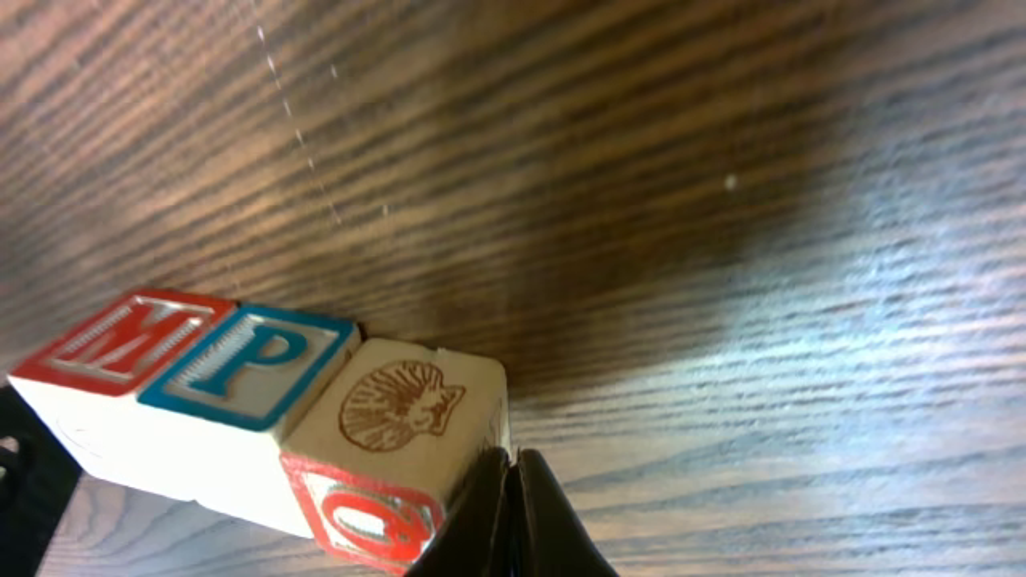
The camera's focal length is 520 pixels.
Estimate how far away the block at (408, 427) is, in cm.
9.4
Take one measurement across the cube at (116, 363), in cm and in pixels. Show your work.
Actual size ≈ 3.9 cm
Edges: (92, 473), (133, 291)
Apparent size = √((133 - 92)² + (473 - 291)²) = 187 px
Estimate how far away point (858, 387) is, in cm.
7.8
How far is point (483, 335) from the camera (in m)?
0.096
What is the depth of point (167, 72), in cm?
8.5
